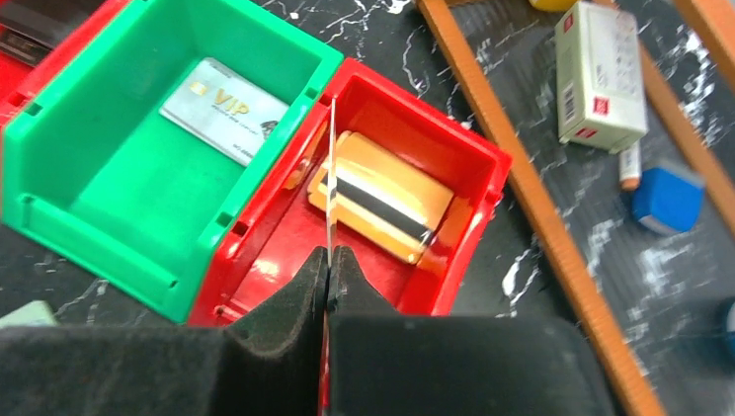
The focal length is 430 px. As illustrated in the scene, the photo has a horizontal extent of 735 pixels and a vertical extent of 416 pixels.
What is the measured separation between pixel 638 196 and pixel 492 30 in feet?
0.61

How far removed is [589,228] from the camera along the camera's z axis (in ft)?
1.15

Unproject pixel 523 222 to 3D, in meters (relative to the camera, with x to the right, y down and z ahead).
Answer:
(0.122, 0.012, 0.340)

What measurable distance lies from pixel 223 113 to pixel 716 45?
290 millimetres

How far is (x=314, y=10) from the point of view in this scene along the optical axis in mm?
355

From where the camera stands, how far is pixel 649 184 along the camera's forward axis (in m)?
0.34

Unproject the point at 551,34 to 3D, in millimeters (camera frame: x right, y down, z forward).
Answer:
(168, -159, 394)

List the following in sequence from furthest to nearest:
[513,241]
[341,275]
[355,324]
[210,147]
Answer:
[513,241]
[210,147]
[341,275]
[355,324]

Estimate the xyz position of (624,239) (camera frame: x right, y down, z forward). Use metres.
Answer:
(0.208, 0.026, 0.352)

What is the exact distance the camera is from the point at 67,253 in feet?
0.77

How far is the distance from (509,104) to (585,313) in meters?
0.18

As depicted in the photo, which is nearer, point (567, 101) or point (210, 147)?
point (210, 147)

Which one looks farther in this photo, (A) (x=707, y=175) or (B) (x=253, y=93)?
(A) (x=707, y=175)

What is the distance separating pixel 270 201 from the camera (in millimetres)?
222

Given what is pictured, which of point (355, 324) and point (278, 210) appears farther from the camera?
point (278, 210)

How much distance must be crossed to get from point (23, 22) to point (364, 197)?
0.26 metres

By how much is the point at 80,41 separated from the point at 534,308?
13.34 inches

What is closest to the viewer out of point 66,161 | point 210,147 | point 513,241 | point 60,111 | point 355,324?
point 355,324

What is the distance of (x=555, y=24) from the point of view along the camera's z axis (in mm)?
398

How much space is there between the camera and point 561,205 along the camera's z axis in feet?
1.15

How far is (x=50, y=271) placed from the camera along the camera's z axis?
10.18 inches

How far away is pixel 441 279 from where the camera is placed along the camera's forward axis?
238 mm

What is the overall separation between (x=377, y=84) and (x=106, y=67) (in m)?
0.15
